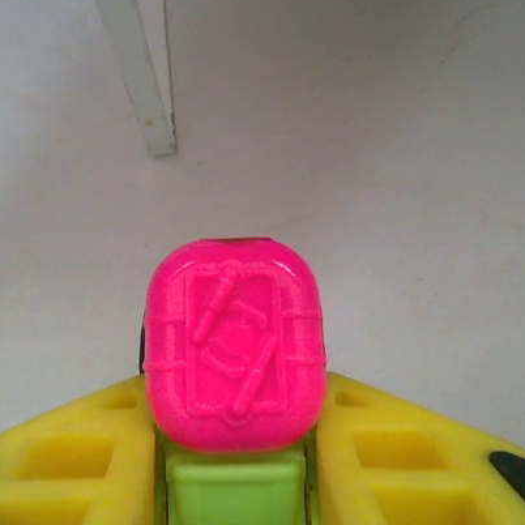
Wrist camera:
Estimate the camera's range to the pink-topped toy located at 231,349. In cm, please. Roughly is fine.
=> Somewhere near 7 centimetres.
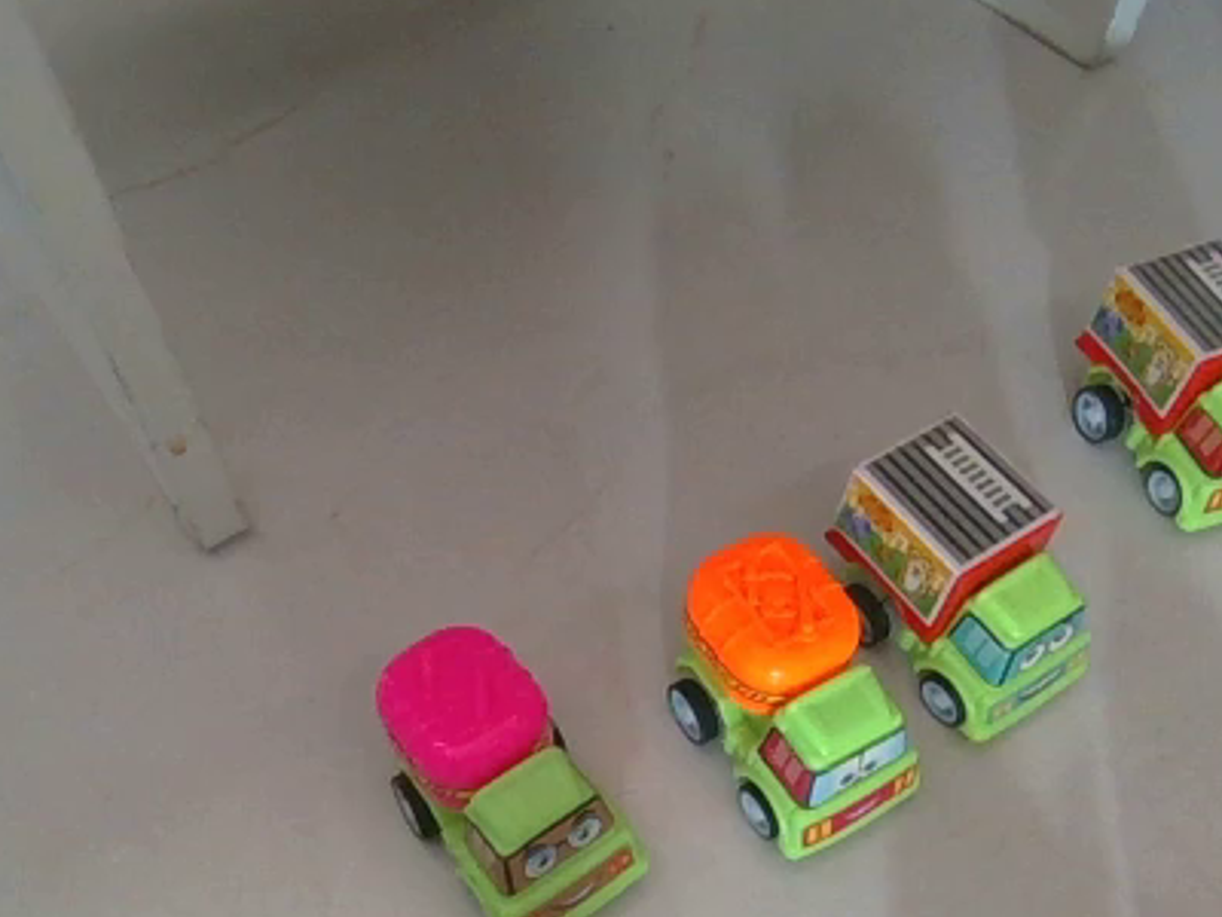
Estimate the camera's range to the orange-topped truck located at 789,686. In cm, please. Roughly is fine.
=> Somewhere near 20 centimetres.
